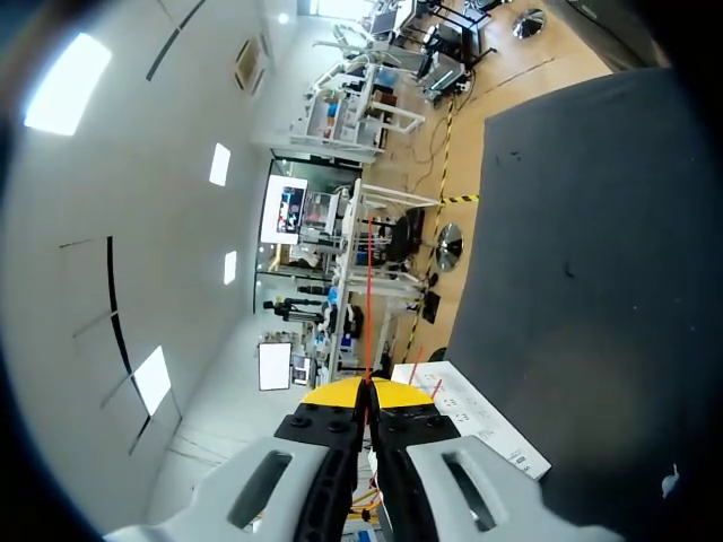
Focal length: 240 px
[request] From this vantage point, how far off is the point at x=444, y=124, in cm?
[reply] 187.6 centimetres
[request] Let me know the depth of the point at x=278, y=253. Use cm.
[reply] 551.6 centimetres
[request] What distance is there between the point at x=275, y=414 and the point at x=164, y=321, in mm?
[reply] 1922 millimetres
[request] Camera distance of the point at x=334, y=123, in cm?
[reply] 362.2 centimetres
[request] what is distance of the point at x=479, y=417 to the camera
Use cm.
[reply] 24.9 centimetres
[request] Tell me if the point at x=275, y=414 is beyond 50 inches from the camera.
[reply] Yes
